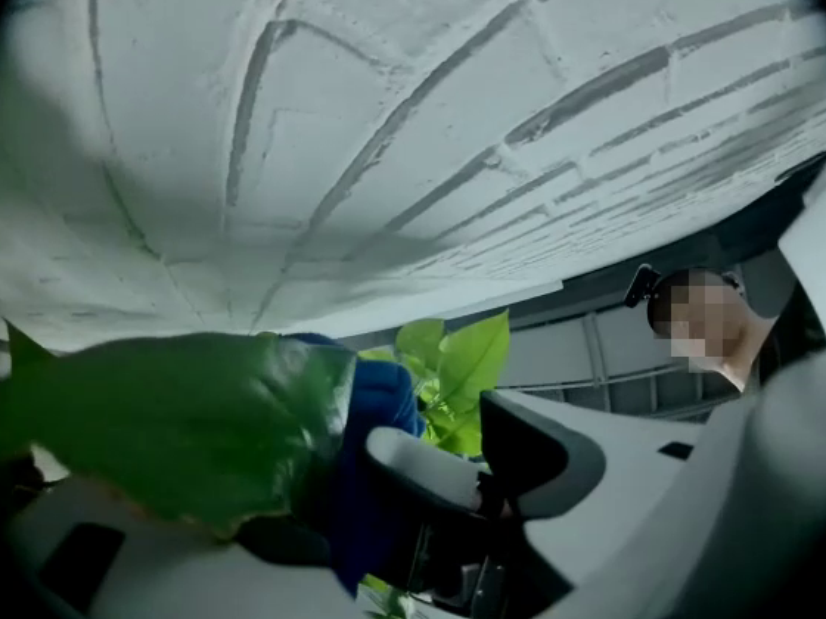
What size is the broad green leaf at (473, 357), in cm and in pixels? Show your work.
True span ≈ 15.7 cm
Edges: (473, 324), (473, 407)
Span in the image = 407 - 324 = 83 px
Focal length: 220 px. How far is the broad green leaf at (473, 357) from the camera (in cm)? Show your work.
Distance = focal length * true span / span in the image = 220 * 15.7 / 83 = 41.6 cm
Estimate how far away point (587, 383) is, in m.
1.629
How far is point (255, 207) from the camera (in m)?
0.130
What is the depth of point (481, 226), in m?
0.255
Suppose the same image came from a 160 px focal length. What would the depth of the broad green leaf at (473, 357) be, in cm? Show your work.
Distance = focal length * true span / span in the image = 160 * 15.7 / 83 = 30.3 cm
